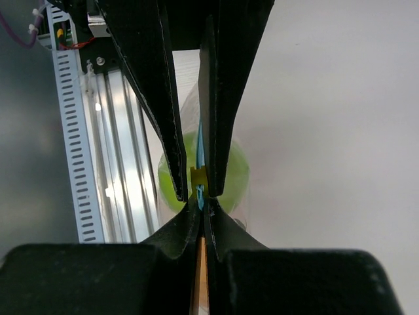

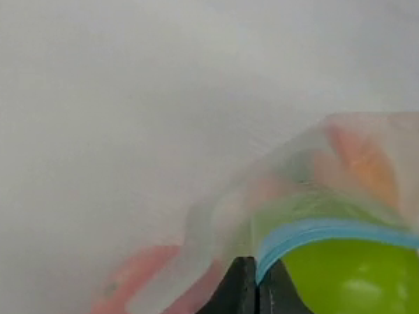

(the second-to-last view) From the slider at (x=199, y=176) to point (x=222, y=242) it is 5 cm.
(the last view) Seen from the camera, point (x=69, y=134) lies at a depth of 35 cm.
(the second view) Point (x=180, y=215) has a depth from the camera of 35 cm.
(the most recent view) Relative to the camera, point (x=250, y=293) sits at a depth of 11 cm.
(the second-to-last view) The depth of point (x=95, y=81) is 42 cm.
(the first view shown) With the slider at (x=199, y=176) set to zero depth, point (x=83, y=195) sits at 27 cm.
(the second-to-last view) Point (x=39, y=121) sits 42 cm from the camera.
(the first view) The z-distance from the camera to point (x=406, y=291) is 37 cm.
